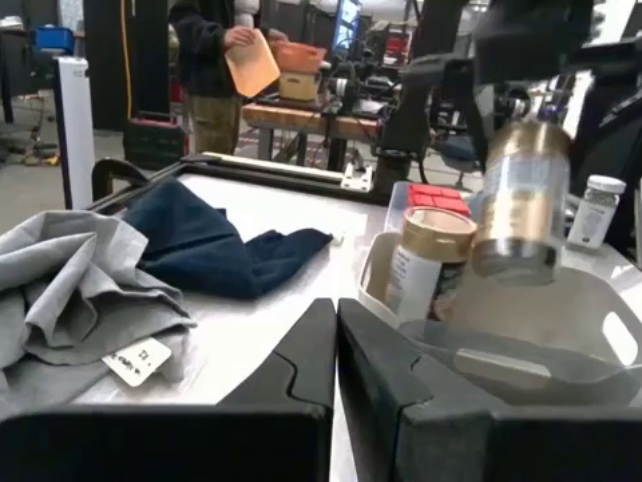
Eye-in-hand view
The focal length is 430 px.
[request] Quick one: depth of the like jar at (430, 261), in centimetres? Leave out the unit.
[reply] 30.9
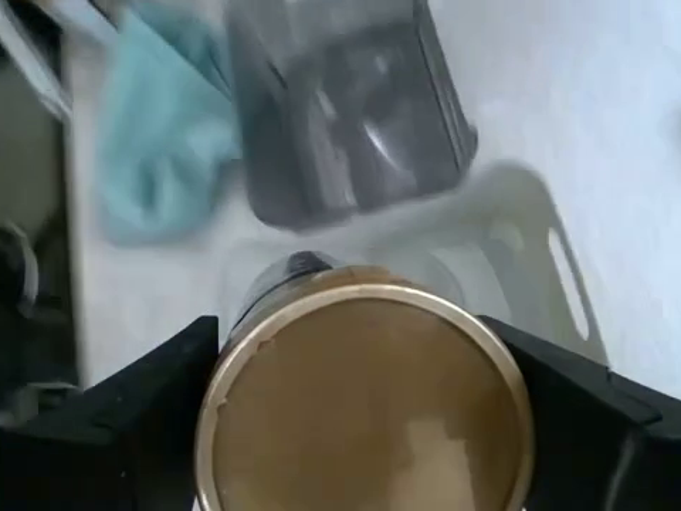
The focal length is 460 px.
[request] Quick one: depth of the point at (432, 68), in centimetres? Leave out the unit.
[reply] 35.8
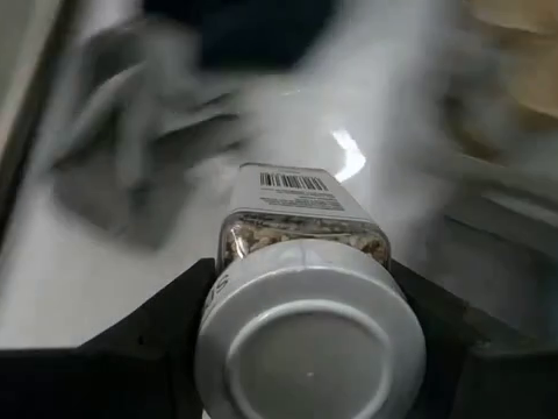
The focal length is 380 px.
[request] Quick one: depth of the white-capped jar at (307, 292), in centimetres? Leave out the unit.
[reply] 6.7
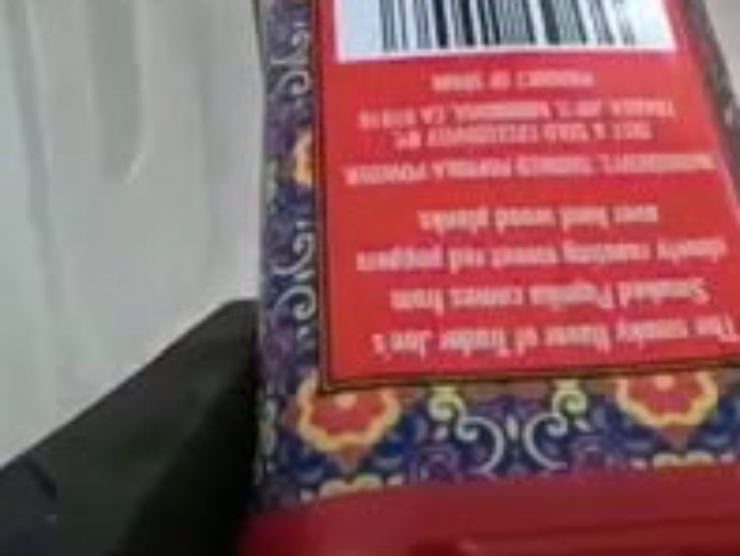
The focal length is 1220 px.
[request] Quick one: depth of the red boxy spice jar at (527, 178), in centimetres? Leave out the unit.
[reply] 9.8
